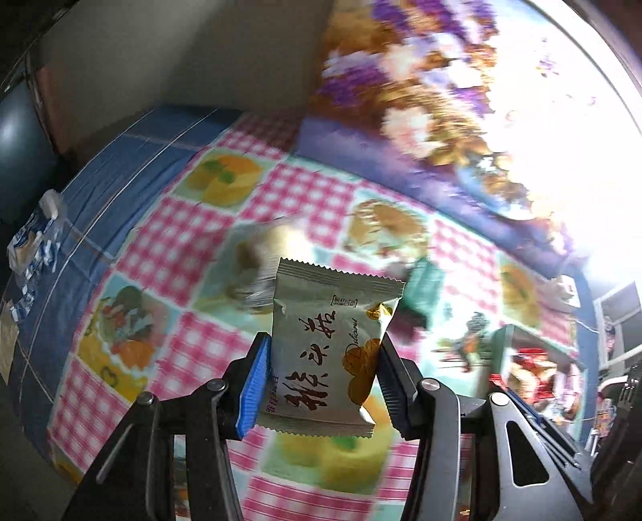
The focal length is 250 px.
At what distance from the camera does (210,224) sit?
0.274 meters

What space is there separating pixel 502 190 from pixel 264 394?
392 mm

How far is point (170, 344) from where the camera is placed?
0.676ft

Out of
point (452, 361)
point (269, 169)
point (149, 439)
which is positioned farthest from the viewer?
point (269, 169)

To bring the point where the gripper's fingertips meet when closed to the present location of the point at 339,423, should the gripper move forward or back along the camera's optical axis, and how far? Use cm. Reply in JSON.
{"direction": "back", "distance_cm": 2.8}

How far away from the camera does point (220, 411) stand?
0.220 feet

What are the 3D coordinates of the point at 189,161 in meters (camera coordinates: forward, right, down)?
(0.321, -0.207, -0.181)

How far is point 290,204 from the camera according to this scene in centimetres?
30.4

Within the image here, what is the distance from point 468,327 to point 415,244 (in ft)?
0.420

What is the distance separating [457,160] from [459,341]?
24.2cm

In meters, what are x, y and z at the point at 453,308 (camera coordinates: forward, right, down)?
(0.271, 0.165, 0.041)

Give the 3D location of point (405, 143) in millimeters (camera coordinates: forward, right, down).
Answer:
(291, 117, -182)

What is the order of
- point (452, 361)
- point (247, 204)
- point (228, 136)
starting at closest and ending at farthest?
point (452, 361)
point (247, 204)
point (228, 136)

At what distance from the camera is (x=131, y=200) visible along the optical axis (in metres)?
0.274

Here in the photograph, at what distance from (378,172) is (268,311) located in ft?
0.819

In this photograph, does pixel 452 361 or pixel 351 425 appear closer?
pixel 351 425

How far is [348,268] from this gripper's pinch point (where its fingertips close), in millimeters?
152

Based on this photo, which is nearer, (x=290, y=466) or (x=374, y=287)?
(x=374, y=287)

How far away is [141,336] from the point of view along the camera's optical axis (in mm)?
202

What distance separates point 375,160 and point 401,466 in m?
0.384

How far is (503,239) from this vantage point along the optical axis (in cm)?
32.8

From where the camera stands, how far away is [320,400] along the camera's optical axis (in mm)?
101

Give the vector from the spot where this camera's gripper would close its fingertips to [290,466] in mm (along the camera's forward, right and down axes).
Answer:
(42, -27, 139)

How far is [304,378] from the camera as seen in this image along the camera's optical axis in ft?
0.340

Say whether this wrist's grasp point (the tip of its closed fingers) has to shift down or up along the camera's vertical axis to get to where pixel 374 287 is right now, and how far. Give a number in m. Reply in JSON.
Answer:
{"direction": "up", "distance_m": 0.029}

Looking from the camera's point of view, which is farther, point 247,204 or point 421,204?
point 421,204

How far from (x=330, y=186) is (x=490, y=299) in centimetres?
27.8
